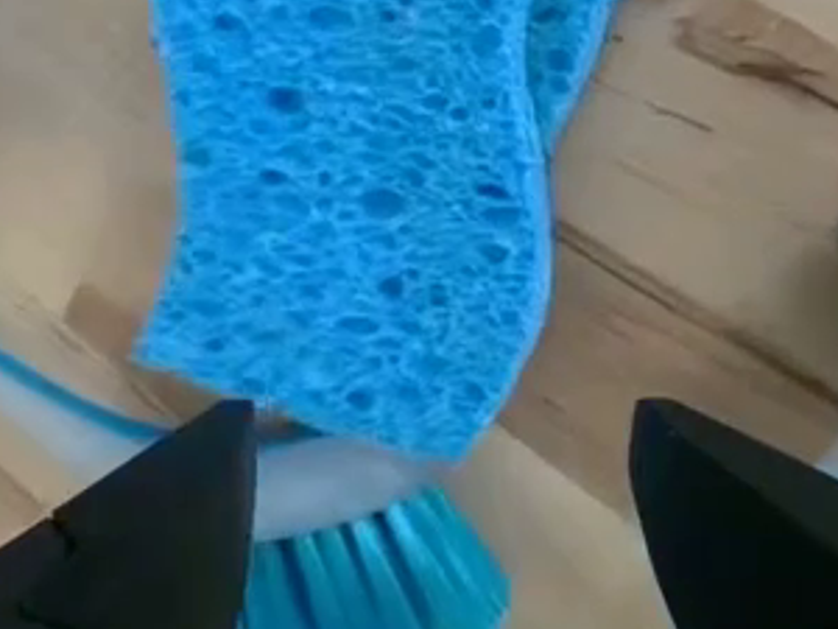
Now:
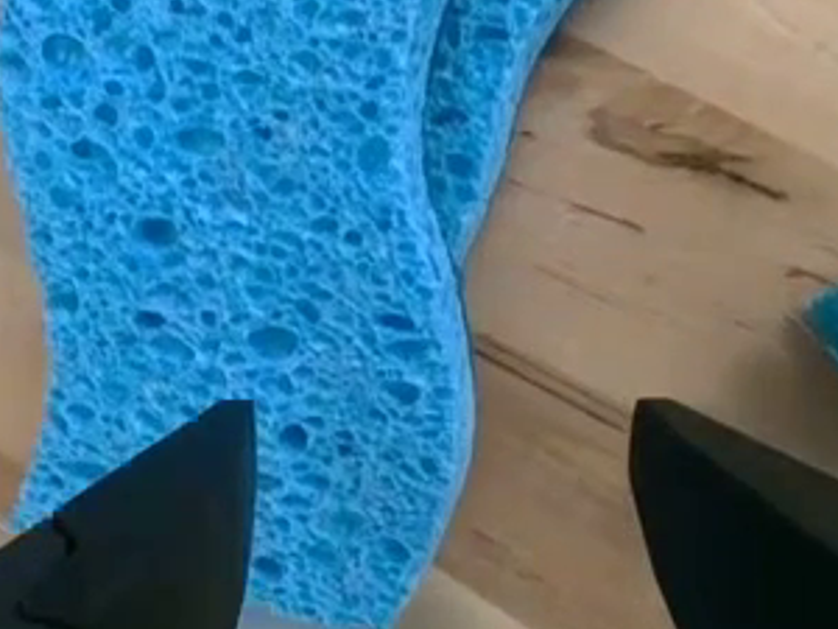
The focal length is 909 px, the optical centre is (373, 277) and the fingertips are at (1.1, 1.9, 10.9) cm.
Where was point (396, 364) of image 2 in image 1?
[489, 228]
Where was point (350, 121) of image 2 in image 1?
[467, 10]
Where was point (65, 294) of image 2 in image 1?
[197, 151]
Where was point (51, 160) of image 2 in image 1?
[195, 30]
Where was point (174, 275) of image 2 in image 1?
[297, 139]
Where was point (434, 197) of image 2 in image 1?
[532, 85]
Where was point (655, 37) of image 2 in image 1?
out of view
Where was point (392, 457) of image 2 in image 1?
[478, 309]
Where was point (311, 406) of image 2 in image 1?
[410, 261]
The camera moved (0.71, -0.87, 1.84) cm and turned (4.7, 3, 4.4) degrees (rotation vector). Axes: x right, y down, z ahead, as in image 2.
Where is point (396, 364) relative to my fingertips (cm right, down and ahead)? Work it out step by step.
Match in image 1: (489, 228)
Lens distortion: small
With the camera's turn undone = (489, 228) rotated by (-4.7, -3, -4.4) degrees = (440, 296)
Shift in y = 296 − 364 = -68 px
Pixels from centre = 296 − 277 = 19 px
Depth = (focal length × move down − pixels from centre × move ahead) ÷ shift = (909 × (-0.87) − 19 × 1.84) ÷ (-68) = (-790.83 − 34.96) ÷ (-68) = -825.79 ÷ (-68) = 12.1 cm
Right of the camera = (x − centre x) × depth ÷ focal length = (396 − 373) × 12.1 ÷ 909 = 0.3 cm
Down from the camera = (y − centre y) × depth ÷ focal length = (364 − 277) × 12.1 ÷ 909 = 1.2 cm
Offset = (right, down, depth) − fingertips = (0.3, 1.2, 12.1) − (1.1, 1.9, 10.9) = (-0.8, -0.7, 1.2) cm
Would closing now pinch that exact spot? maybe
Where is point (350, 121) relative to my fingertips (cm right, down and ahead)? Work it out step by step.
Match in image 1: (467, 10)
Lens distortion: small
With the camera's turn undone = (467, 10) rotated by (-4.7, -3, -4.4) degrees = (400, 86)
Shift in x = 400 − 350 = 50 px
Pixels from centre = 400 − 373 = 27 px
Depth = (focal length × move right − pixels from centre × move ahead) ÷ shift = (909 × 0.71 − 27 × 1.84) ÷ 50 = (645.39 − 49.68) ÷ 50 = 595.71 ÷ 50 = 11.9 cm
Right of the camera = (x − centre x) × depth ÷ focal length = (350 − 373) × 11.9 ÷ 909 = -0.3 cm
Down from the camera = (y − centre y) × depth ÷ focal length = (121 − 277) × 11.9 ÷ 909 = -2.0 cm
Offset = (right, down, depth) − fingertips = (-0.3, -2.0, 11.9) − (1.1, 1.9, 10.9) = (-1.4, -3.9, 1.0) cm
Would closing now pinch that exact spot? no
